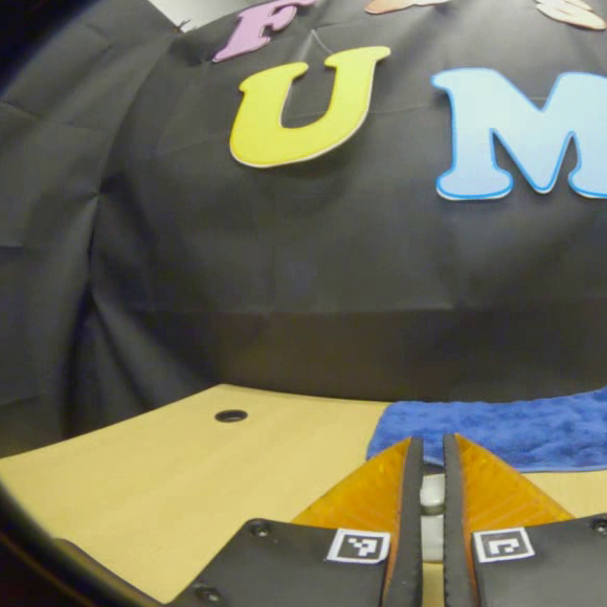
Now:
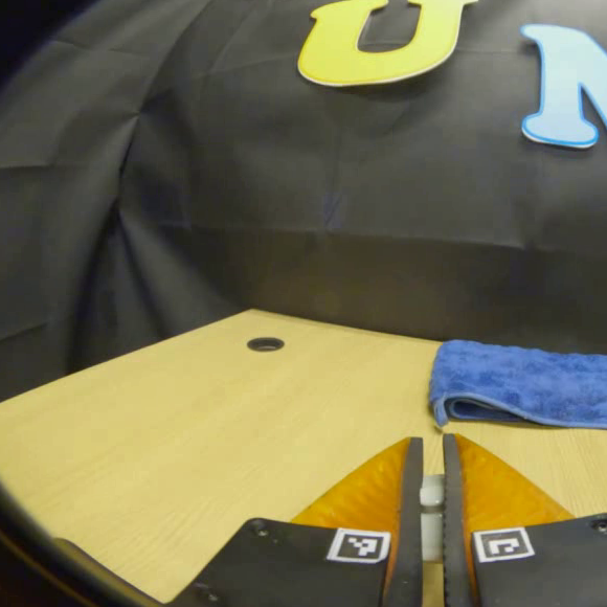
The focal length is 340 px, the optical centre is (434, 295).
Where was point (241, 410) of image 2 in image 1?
[208, 476]
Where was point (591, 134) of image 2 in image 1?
[506, 182]
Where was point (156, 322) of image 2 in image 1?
[139, 397]
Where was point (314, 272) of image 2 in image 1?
[268, 347]
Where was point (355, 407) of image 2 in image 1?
[304, 470]
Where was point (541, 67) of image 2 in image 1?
[452, 119]
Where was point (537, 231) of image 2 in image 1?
[464, 288]
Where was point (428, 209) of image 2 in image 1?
[359, 280]
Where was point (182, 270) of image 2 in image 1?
[155, 349]
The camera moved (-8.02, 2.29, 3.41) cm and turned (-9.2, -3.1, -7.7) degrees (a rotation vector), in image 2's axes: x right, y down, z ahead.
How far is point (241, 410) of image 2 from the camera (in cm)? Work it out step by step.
Match in image 1: (208, 476)
Lens distortion: too large to triangulate
Depth ≈ 29.8 cm
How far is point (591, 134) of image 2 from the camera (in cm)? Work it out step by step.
Match in image 1: (506, 182)
Lens distortion: too large to triangulate
Depth ≈ 48.3 cm
